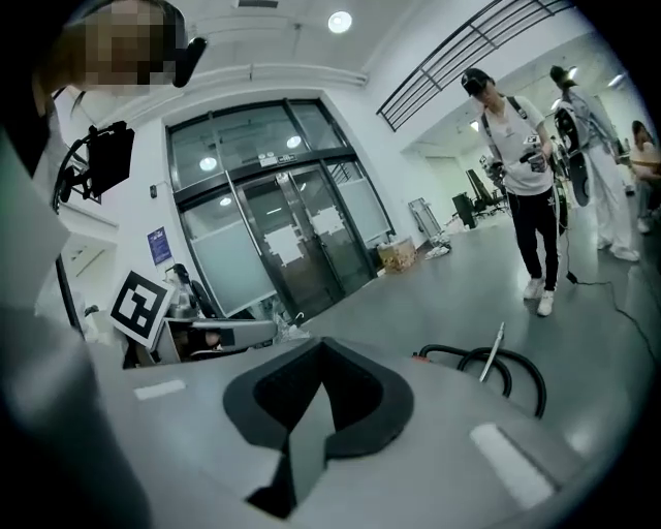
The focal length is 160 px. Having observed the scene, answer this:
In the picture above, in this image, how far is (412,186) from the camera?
3.212 m

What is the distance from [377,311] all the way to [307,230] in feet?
5.402

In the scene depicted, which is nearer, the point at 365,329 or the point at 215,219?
the point at 365,329

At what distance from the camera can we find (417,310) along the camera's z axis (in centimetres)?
143.5

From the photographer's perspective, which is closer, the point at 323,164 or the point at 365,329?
the point at 365,329

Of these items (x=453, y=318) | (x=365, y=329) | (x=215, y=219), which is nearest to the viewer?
(x=453, y=318)

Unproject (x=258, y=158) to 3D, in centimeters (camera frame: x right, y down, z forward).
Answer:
(-121.5, -181.6, 234.2)

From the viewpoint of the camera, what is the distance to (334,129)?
3023mm

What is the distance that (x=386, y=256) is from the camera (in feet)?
9.130

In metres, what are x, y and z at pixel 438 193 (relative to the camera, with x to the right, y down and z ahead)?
(3.108, -1.887, 3.629)

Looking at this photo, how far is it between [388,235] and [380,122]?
2992mm

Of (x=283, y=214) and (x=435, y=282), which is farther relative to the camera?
(x=283, y=214)

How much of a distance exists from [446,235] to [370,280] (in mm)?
2198

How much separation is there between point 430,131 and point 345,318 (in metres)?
4.244

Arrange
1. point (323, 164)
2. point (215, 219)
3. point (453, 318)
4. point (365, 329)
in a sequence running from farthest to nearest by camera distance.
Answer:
point (323, 164), point (215, 219), point (365, 329), point (453, 318)

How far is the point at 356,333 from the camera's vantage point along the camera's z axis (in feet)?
5.197

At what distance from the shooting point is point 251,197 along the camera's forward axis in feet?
7.411

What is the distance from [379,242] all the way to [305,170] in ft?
6.577

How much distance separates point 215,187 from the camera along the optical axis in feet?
6.579

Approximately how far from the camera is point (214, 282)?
6.587 feet

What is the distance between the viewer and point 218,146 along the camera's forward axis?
2094 millimetres

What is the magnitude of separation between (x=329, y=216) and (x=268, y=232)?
3.632ft

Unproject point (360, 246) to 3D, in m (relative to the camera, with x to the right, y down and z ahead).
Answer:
(0.626, -0.274, 2.861)
